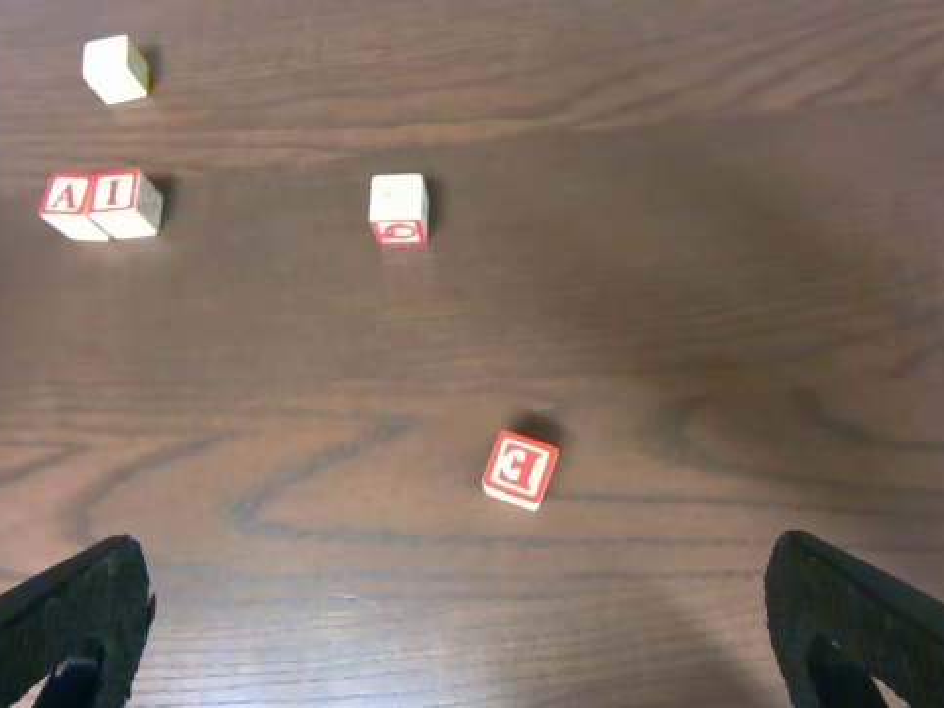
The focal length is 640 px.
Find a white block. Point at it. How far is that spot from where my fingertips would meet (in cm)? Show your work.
Where the fingertips would meet: pixel (447, 585), depth ≈ 9.5 cm
White block: pixel (115, 67), depth ≈ 42.7 cm
Ahead = object depth - fingertip depth = 42.7 - 9.5 = 33.2 cm
Right of the fingertips ≈ -22.5 cm
Down from the fingertips ≈ -22.6 cm
Distance = sqrt(ahead^2 + right^2 + down^2) = sqrt(33.2^2 + (-22.5)^2 + (-22.6)^2) = 46.0 cm
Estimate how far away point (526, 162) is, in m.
0.40
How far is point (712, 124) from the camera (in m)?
0.40
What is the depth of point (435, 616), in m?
0.32
